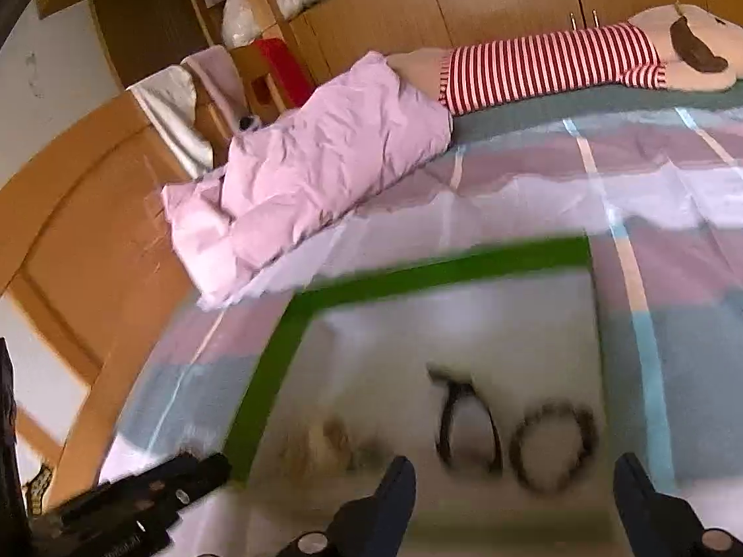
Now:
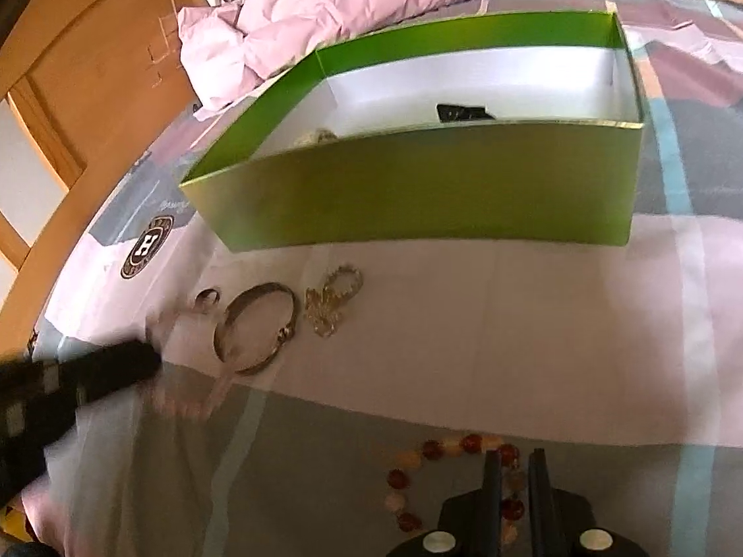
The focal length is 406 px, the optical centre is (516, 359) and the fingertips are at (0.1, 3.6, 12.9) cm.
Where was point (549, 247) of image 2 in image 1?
[546, 554]
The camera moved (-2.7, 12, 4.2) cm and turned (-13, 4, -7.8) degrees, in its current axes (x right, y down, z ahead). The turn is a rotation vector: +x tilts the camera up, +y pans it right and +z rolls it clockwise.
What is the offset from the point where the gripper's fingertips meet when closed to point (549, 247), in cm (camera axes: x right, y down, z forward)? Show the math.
In image 1: (546, 554)
Lens distortion: too large to triangulate
Depth by eye ~ 20.2 cm
Right of the camera = (x - centre x) * depth / focal length = (549 - 516) * 20.2 / 406 = 1.6 cm
Down from the camera = (y - centre y) * depth / focal length = (247 - 359) * 20.2 / 406 = -5.6 cm
Offset = (right, down, depth) - fingertips = (1.6, -5.6, 20.2) - (0.1, 3.6, 12.9) = (1.5, -9.2, 7.3) cm
Between the fingers? no
